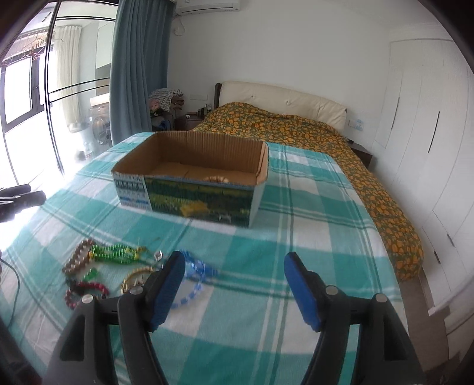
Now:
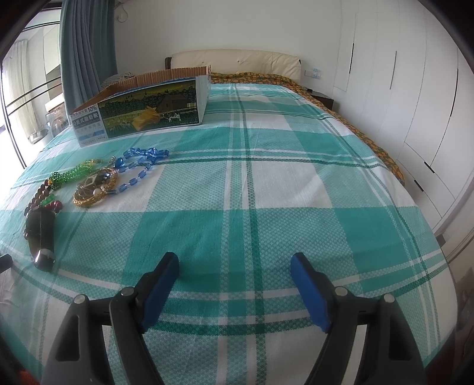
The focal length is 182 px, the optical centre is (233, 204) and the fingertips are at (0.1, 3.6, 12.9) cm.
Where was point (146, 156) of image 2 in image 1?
[195, 269]
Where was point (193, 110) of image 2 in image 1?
[245, 216]
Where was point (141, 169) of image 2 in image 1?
[191, 287]
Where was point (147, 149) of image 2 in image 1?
[196, 257]
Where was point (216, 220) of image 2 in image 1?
[250, 358]
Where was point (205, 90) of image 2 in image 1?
[259, 198]
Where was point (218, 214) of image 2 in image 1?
[253, 354]
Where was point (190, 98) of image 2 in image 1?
[244, 204]
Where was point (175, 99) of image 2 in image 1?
[229, 201]
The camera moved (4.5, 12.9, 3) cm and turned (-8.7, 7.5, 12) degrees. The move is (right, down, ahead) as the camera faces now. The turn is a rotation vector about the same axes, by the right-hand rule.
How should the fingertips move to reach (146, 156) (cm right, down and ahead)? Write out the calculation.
Same point in image 1: (195, 269)
Lens distortion: too large to triangulate
Depth ≈ 21.3 cm
Right of the camera ≈ -11.4 cm
Down from the camera ≈ -6.4 cm
Offset = (right, down, depth) - fingertips = (-11.4, -6.4, 21.3) - (0.1, 3.6, 12.9) = (-11.5, -10.0, 8.4) cm
Is that point where the fingertips would close? no
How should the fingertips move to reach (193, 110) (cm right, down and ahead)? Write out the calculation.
Same point in image 1: (245, 216)
Lens distortion: too large to triangulate
Depth ≈ 26.5 cm
Right of the camera ≈ -6.7 cm
Down from the camera ≈ -15.5 cm
Offset = (right, down, depth) - fingertips = (-6.7, -15.5, 26.5) - (0.1, 3.6, 12.9) = (-6.8, -19.1, 13.6) cm
Is that point where the fingertips would close? no
